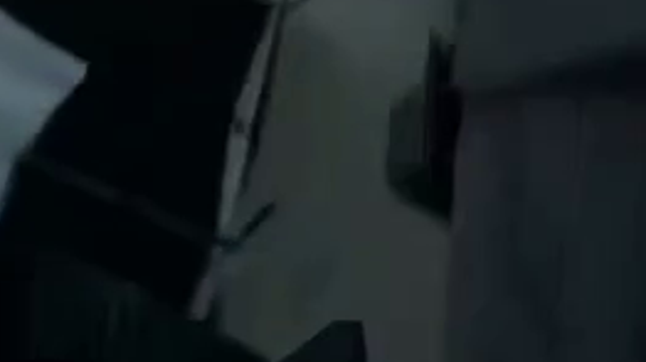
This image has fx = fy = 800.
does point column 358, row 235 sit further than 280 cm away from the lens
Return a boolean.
False

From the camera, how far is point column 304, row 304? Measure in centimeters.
Approx. 198.1 cm

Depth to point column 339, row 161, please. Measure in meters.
Approx. 2.134 m

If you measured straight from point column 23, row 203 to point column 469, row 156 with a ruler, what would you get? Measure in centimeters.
Approx. 211.3 cm

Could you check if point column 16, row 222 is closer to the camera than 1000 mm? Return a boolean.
False

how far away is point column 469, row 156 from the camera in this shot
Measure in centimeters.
Approx. 31.0 cm

